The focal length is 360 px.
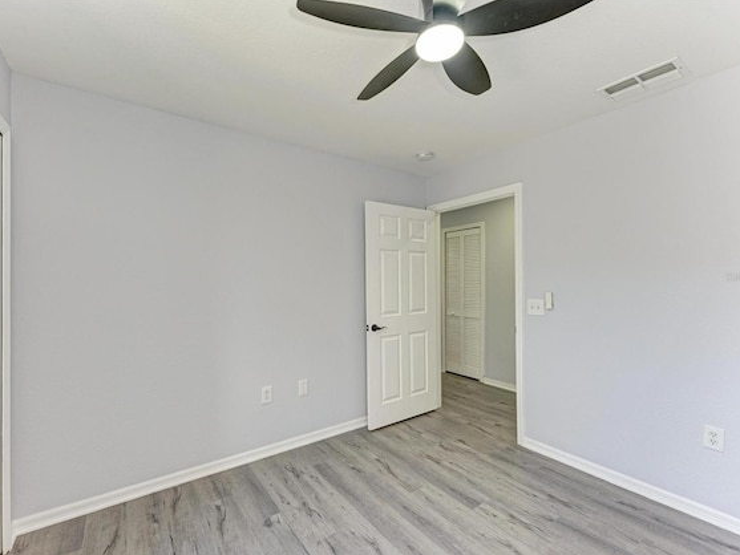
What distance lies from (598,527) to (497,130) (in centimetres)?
252

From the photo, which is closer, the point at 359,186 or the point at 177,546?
the point at 177,546

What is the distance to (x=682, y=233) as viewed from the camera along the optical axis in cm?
217

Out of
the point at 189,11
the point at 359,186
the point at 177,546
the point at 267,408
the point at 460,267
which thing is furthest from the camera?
the point at 460,267

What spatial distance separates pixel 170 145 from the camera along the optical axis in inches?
89.3

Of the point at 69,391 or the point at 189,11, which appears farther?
the point at 69,391

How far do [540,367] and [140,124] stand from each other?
327cm

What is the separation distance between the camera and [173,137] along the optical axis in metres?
2.28

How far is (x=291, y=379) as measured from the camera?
2.81 metres

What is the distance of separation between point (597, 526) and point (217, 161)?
3158mm

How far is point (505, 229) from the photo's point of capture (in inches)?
177

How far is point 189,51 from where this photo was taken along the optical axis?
1.67m

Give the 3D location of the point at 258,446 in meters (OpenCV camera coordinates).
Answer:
(-0.83, 1.26, 2.62)

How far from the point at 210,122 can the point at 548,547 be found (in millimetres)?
3157

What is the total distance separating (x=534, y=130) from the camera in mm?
2720

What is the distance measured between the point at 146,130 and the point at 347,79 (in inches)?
51.7

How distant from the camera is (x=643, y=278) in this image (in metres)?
2.32

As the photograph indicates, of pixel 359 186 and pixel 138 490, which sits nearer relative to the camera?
pixel 138 490

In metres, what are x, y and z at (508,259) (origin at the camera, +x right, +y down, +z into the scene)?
(1.65, -0.22, 4.46)

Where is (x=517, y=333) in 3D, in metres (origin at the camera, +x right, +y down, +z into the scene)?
(1.19, 0.46, 3.00)

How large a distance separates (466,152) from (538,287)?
1.27 m

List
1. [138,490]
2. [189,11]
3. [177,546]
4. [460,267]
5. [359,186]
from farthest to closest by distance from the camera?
[460,267]
[359,186]
[138,490]
[177,546]
[189,11]

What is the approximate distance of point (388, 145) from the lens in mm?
2917
